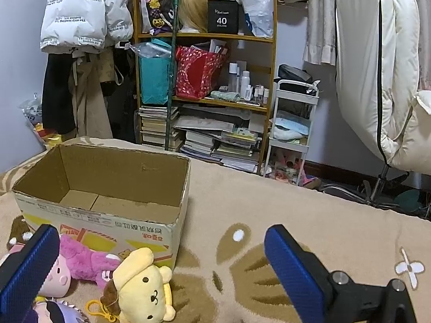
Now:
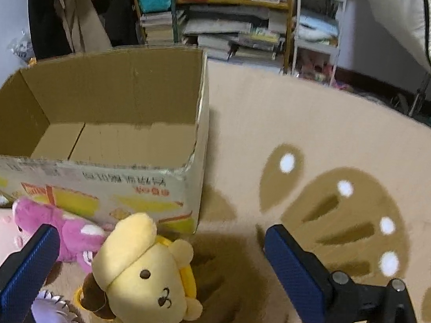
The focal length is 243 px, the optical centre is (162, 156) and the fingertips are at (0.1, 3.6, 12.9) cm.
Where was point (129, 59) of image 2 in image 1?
[140, 158]
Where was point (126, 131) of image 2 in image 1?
[129, 205]
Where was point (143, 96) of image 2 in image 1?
[146, 183]
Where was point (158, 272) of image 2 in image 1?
[152, 280]
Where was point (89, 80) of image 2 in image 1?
[110, 165]
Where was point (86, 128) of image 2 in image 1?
[99, 198]
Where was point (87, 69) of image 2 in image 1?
[109, 158]
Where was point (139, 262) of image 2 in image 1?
[142, 273]
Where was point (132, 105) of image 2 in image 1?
[136, 188]
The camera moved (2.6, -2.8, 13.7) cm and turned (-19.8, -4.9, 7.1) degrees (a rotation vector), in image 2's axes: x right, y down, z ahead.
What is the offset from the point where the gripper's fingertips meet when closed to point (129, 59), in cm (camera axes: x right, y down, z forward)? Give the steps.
Same point in image 1: (140, 158)
Lens distortion: too large to triangulate
Depth ≈ 24.3 cm
Right of the camera ≈ -3.5 cm
Down from the camera ≈ -10.3 cm
From the fingertips = (right, down, depth) - fingertips = (-3.5, -10.3, 24.3) - (0.1, 3.6, 12.9) = (-3.6, -13.9, 11.4) cm
If I closed now, would that point be between the fingertips? no
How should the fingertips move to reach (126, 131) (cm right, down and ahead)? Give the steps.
Same point in image 1: (129, 205)
Lens distortion: small
Corrected for the turn = (129, 205) rotated by (19.8, 4.9, -7.1) degrees = (151, 123)
Shift in x = 151 - 126 = 25 px
Pixels from centre = 151 - 162 = -11 px
Depth = (focal length * move right - pixels from centre * move ahead) / shift = (243 * 2.6 - (-11) * 13.7) / 25 = (631.8 - (-150.7)) / 25 = 782.5 / 25 = 31.3 cm
Right of the camera = (x - centre x) * depth / focal length = (126 - 162) * 31.3 / 243 = -4.6 cm
Down from the camera = (y - centre y) * depth / focal length = (131 - 156) * 31.3 / 243 = -3.2 cm
From the fingertips = (right, down, depth) - fingertips = (-4.6, -3.2, 31.3) - (0.1, 3.6, 12.9) = (-4.7, -6.8, 18.4) cm
If I closed now, would that point be between the fingertips? no
